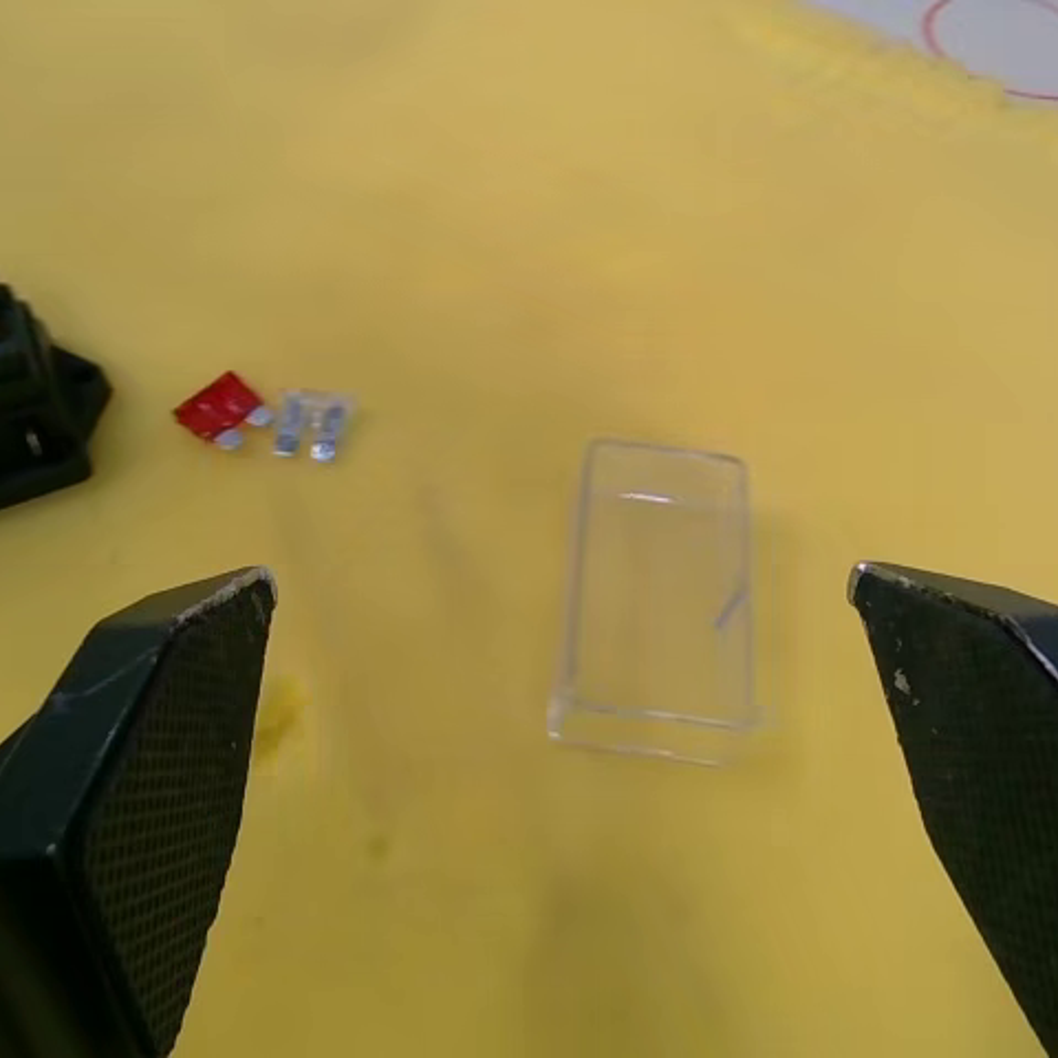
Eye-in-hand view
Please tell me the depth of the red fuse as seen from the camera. 21.0 cm
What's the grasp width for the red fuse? 1.7 cm
